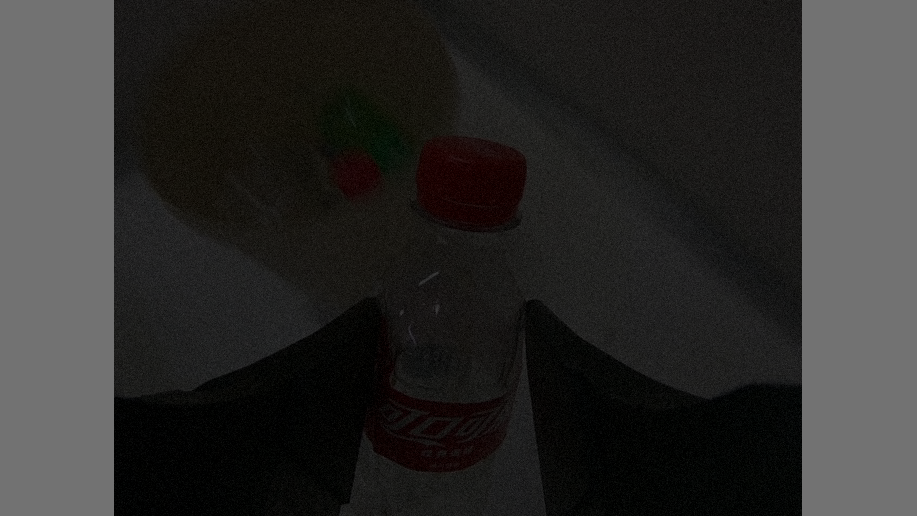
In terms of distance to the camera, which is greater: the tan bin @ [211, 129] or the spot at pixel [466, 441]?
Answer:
The tan bin @ [211, 129].
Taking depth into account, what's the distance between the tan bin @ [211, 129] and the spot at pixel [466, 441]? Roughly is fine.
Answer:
0.38m.
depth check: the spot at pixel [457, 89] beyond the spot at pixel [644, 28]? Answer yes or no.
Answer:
No.
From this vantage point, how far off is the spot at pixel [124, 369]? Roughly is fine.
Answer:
0.47m.
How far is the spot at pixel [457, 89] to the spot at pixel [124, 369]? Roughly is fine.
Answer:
0.49m.
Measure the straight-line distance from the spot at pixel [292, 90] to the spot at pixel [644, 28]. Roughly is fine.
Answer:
0.36m.
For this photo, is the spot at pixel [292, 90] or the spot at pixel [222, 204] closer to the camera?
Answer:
The spot at pixel [222, 204].
